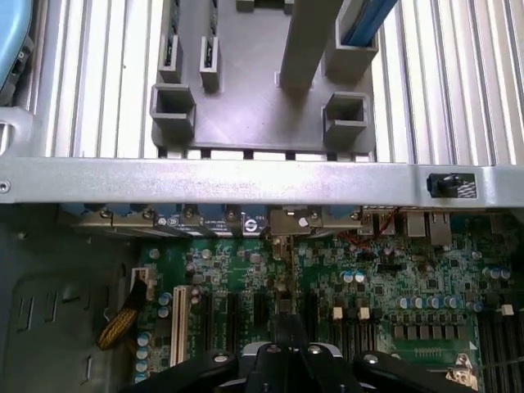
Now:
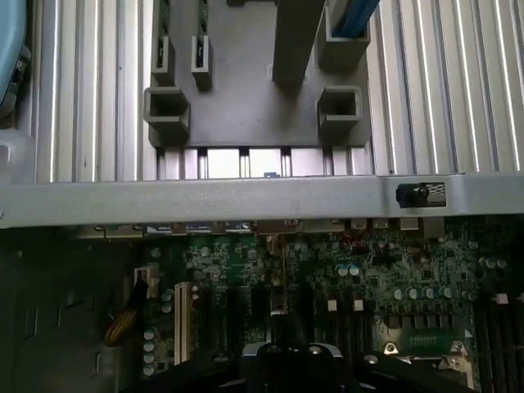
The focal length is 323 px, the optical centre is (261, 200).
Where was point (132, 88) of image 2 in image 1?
[135, 87]
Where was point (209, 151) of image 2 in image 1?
[212, 152]
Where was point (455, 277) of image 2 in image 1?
[459, 287]
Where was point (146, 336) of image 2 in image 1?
[139, 342]
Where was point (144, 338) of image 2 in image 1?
[138, 344]
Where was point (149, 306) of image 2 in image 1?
[145, 310]
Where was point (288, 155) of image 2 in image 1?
[293, 159]
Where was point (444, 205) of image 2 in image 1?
[474, 196]
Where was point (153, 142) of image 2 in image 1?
[156, 141]
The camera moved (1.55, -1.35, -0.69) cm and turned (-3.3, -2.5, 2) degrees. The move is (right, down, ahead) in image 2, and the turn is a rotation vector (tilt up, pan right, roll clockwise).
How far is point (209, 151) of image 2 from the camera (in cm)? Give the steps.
Same point in image 1: (212, 152)
Lens distortion: small
Without the rotation = (212, 152) rotated by (3.3, 2.5, -2) degrees = (224, 135)
Disparity in y = 135 − 151 = -16 px
Pixels from centre = 135 − 200 = -65 px
Depth = (focal length × move down − pixels from centre × move ahead) ÷ disparity = (323 × (-1.35) − (-65) × (-0.69)) ÷ (-16) = (-436.05 − 44.85) ÷ (-16) = -480.9 ÷ (-16) = 30.1 cm
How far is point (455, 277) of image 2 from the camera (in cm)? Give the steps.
Same point in image 1: (459, 287)
Lens distortion: small
Without the rotation = (459, 287) rotated by (3.3, 2.5, -2) degrees = (479, 262)
Disparity in x = 479 − 455 = 24 px
Pixels from centre = 479 − 261 = 218 px
Depth = (focal length × move right − pixels from centre × move ahead) ÷ disparity = (323 × 1.55 − 218 × (-0.69)) ÷ 24 = (500.65 − (-150.42)) ÷ 24 = 651.07 ÷ 24 = 27.1 cm
